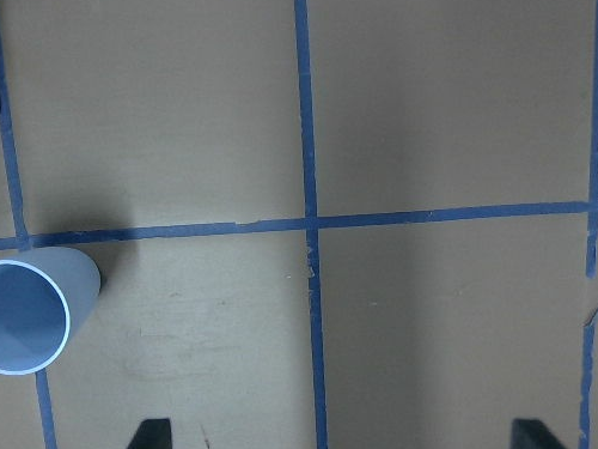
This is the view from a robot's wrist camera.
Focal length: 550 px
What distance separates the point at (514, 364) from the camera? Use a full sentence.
The estimated depth of the point at (514, 364) from the camera is 0.494 m.
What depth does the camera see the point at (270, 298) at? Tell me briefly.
The depth at the point at (270, 298) is 0.475 m.
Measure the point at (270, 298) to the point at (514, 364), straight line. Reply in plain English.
Straight-line distance, the point at (270, 298) to the point at (514, 364): 0.225 m.
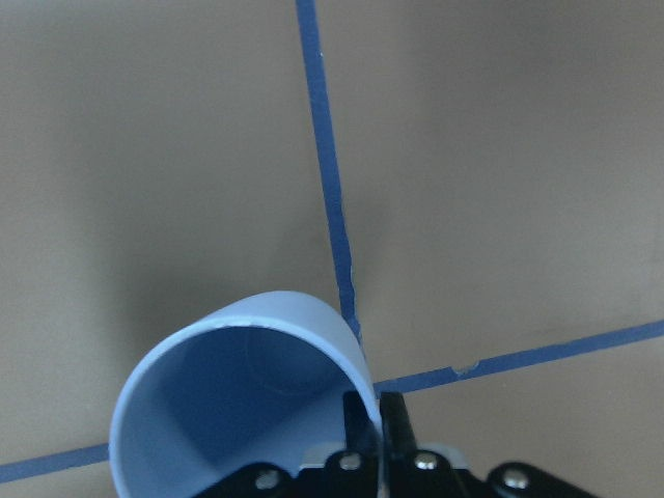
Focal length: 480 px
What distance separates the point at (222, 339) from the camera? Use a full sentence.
The estimated depth of the point at (222, 339) from the camera is 0.243 m.
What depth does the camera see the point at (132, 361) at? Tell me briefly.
The depth at the point at (132, 361) is 0.257 m.
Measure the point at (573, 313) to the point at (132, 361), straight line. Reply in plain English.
Straight-line distance, the point at (573, 313) to the point at (132, 361): 0.254 m.
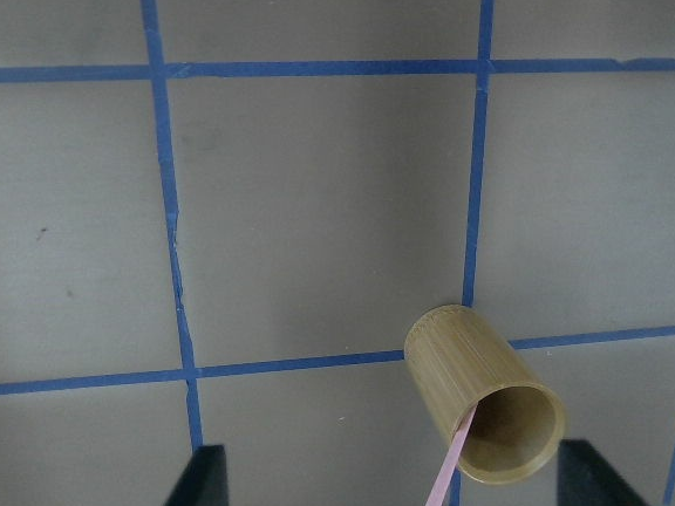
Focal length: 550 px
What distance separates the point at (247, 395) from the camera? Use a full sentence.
The estimated depth of the point at (247, 395) from the camera is 0.472 m.
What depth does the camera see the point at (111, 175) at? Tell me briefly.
The depth at the point at (111, 175) is 0.402 m.
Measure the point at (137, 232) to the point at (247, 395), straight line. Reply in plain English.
Straight-line distance, the point at (137, 232) to the point at (247, 395): 0.167 m.
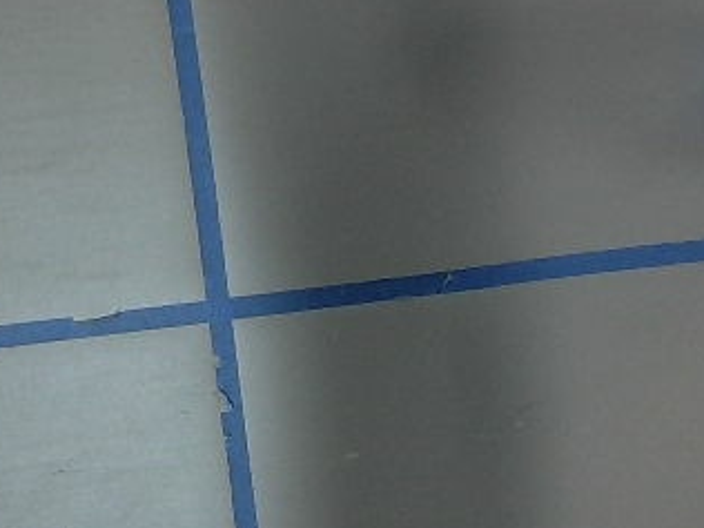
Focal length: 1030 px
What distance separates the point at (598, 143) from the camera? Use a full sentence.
The estimated depth of the point at (598, 143) from the camera is 0.449 m.
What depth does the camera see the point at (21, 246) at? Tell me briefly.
The depth at the point at (21, 246) is 0.438 m.
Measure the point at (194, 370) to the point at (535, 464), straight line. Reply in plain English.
Straight-line distance, the point at (194, 370) to the point at (535, 464): 0.159 m.
